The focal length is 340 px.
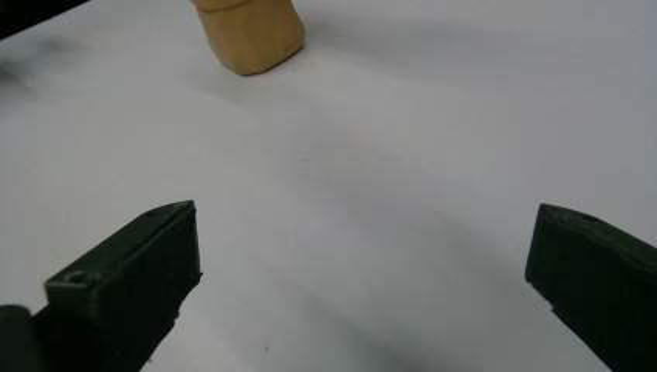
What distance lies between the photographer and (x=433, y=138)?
0.681ft

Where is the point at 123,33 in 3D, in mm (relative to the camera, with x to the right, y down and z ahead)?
(-256, -191, 418)

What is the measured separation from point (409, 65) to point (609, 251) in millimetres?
224

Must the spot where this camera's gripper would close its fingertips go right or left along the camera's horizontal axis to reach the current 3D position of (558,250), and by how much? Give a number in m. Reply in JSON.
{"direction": "right", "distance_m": 0.045}

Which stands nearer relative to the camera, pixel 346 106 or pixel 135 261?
pixel 135 261

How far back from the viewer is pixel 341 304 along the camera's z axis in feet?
0.50

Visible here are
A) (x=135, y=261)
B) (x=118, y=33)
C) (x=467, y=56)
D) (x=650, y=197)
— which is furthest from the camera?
(x=118, y=33)

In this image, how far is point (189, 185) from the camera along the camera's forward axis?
221 mm

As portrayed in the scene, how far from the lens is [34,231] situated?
219 mm

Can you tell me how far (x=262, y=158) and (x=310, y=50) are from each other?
0.14m

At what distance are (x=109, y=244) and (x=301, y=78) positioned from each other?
0.23 metres

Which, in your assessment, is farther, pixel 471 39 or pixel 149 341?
pixel 471 39

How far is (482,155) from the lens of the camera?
0.19 m

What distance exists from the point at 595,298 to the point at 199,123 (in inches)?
10.22

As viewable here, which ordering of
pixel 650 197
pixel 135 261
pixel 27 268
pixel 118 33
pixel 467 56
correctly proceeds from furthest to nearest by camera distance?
pixel 118 33
pixel 467 56
pixel 27 268
pixel 650 197
pixel 135 261

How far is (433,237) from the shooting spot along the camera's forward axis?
0.540ft

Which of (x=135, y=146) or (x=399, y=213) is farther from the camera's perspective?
(x=135, y=146)

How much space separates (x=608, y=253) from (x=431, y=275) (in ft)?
0.30

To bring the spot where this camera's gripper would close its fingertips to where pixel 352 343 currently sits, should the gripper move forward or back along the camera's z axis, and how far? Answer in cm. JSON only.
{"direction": "forward", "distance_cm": 2.8}

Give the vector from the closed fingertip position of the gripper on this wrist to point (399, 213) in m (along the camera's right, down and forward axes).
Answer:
(0.029, 0.008, 0.065)

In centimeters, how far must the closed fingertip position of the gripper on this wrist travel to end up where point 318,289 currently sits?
6.4

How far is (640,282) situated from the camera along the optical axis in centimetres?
6.1

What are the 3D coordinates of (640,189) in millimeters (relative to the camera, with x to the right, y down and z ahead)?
(150, 2, 160)

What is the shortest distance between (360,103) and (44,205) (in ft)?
0.77

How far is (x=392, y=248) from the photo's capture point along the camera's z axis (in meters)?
0.17

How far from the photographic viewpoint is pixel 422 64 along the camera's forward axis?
26.2 cm

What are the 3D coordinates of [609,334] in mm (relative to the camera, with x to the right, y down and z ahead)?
(57, 30, 68)
